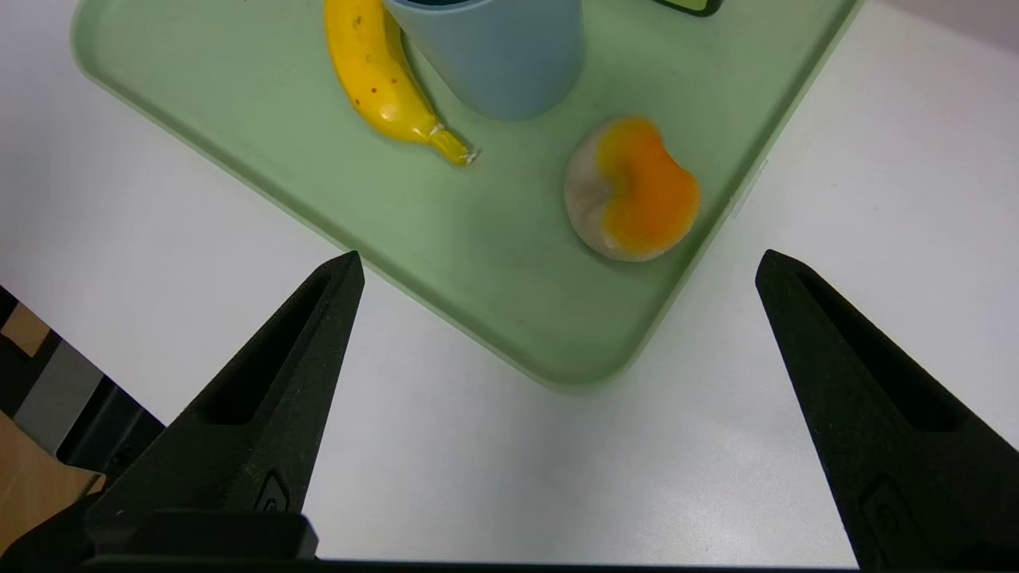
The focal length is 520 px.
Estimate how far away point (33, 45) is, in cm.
32.6
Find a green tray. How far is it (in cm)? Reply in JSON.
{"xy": [493, 271], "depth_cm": 25.3}
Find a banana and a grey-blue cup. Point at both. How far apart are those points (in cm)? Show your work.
Banana: pixel (370, 72), depth ≈ 23.9 cm
Grey-blue cup: pixel (493, 56), depth ≈ 18.4 cm
Offset across the image ≈ 6.2 cm
Depth offset = 23.9 - 18.4 = 5.5 cm
Straight-line distance = √(offset across the image² + depth offset²) = √(6.2² + 5.5²) = 8.3 cm
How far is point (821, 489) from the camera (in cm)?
21.9
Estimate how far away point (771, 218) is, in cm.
23.2
